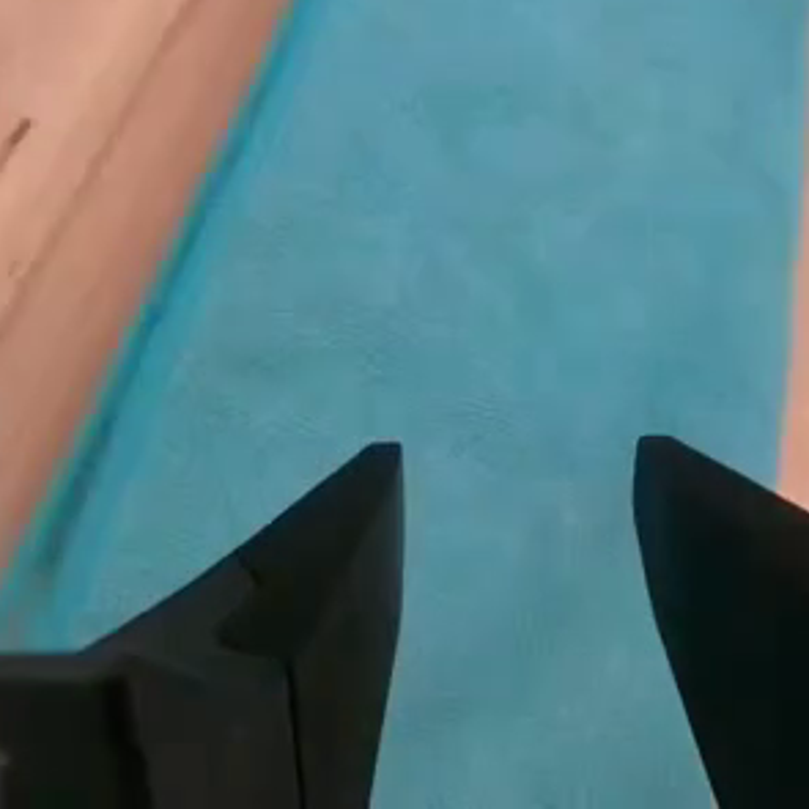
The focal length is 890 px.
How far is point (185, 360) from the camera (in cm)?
18.1
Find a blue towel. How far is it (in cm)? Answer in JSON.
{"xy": [475, 283], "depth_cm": 21.2}
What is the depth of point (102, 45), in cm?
20.2
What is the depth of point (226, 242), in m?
0.194
